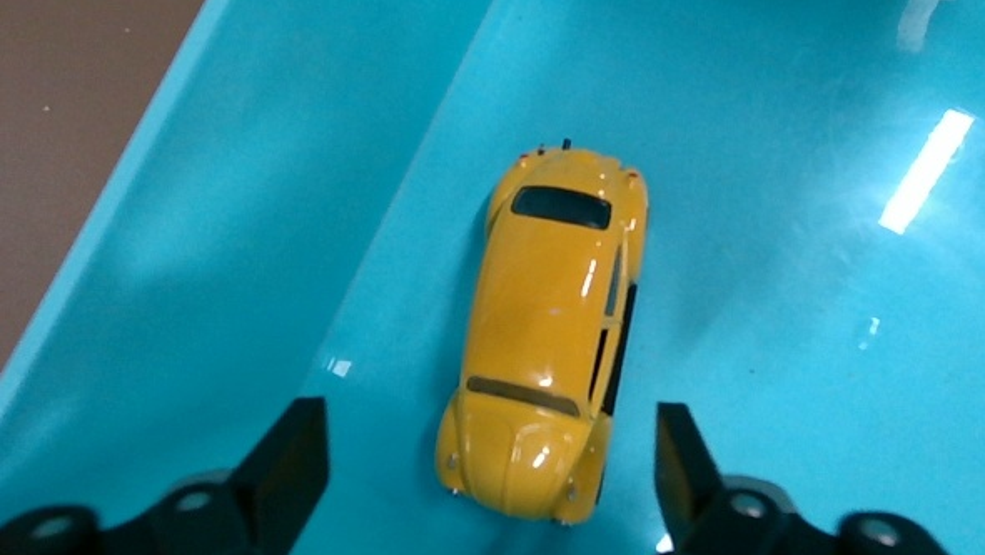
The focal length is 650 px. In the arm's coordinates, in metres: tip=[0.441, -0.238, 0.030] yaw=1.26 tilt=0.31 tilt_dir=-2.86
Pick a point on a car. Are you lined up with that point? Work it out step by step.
Car: pixel (546, 345)
Where the gripper would land: (497, 421)
Offset right in the image ≈ 0.014 m
Offset up in the image ≈ 0.019 m
Image right, in the arm's axes = (cos(yaw), sin(yaw)) = (cos(1.26), sin(1.26)) = (0.306, 0.952)
Image up, in the arm's axes = (-sin(yaw), cos(yaw)) = (-0.952, 0.306)
Move = offset right · image right + offset up · image up = 0.014 · (0.306, 0.952) + 0.019 · (-0.952, 0.306) = (-0.014, 0.019) m
Target = tip + move = (0.441, -0.238) + (-0.014, 0.019) = (0.427, -0.219) m
Length of the move = √((-0.014)² + 0.019²) = 0.024 m
Lined up (within 0.02 m)? 0.024 ≥ 0.02, so no
